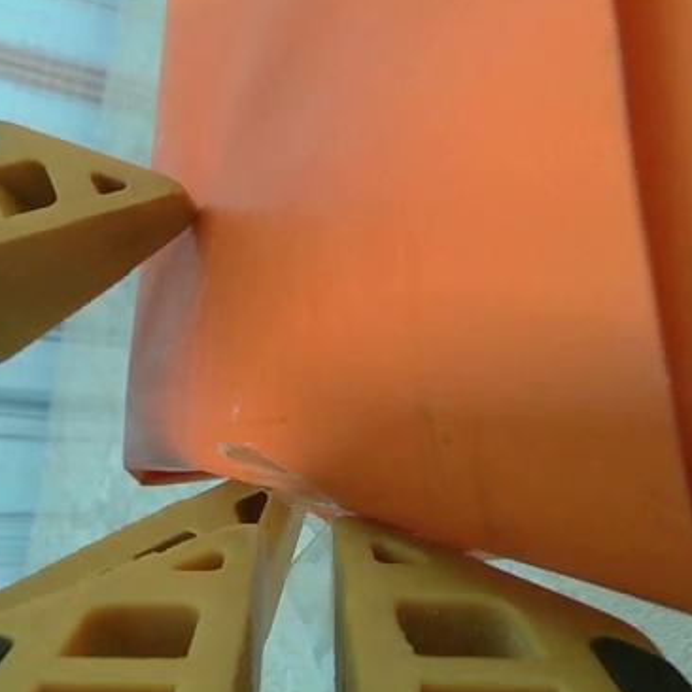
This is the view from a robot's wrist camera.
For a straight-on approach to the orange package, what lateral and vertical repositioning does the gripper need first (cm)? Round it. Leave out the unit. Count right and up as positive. 2, 6
